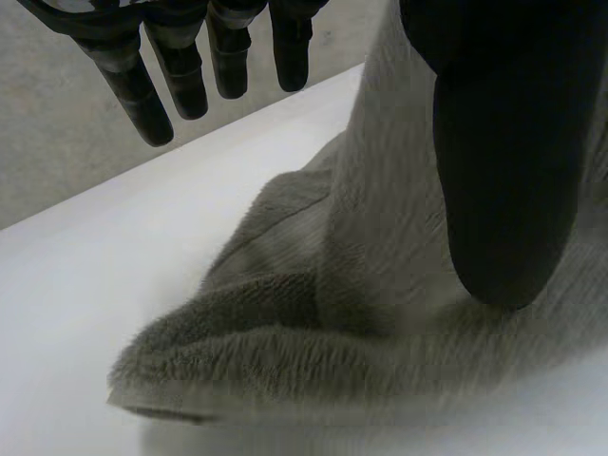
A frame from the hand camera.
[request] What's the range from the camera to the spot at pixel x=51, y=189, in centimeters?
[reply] Its depth is about 57.6 cm.
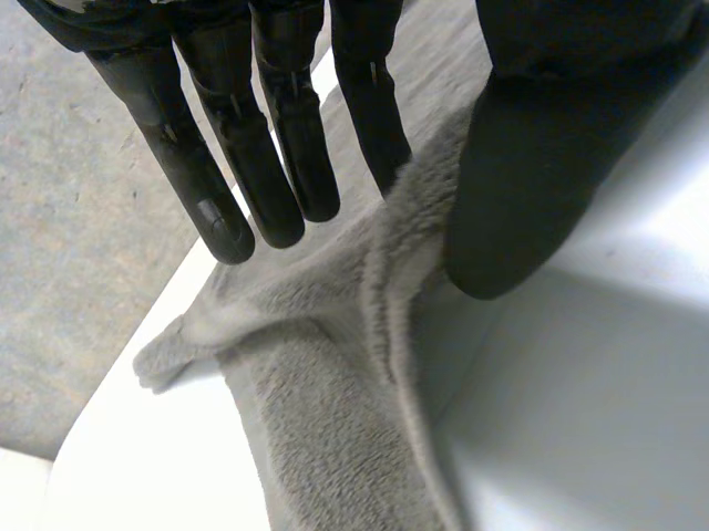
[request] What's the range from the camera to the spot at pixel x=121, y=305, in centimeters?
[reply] Its depth is about 58.9 cm.
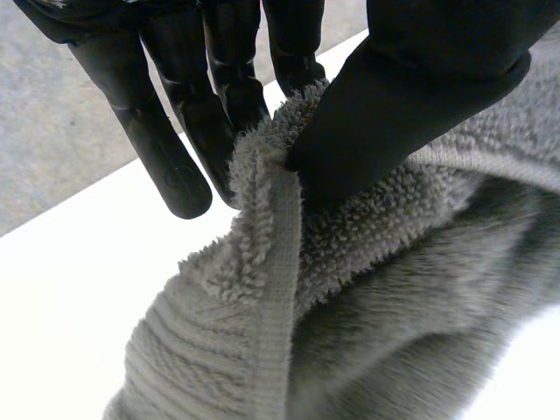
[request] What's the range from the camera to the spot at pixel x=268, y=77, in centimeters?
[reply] Its depth is about 71.3 cm.
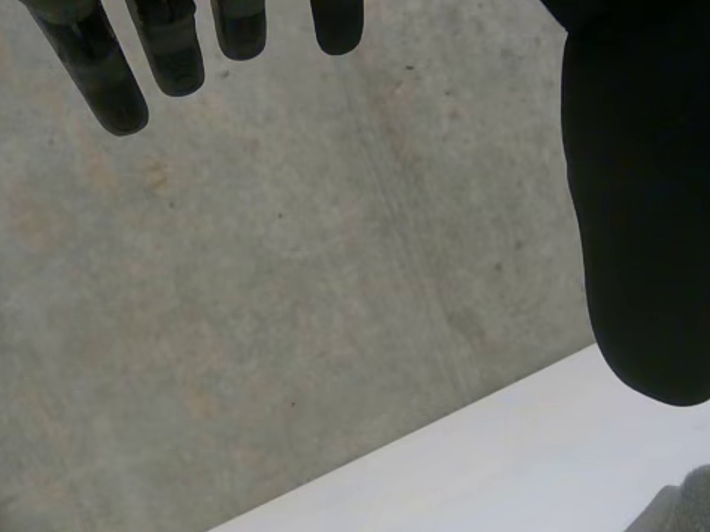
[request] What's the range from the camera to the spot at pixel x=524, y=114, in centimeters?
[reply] Its depth is about 75.1 cm.
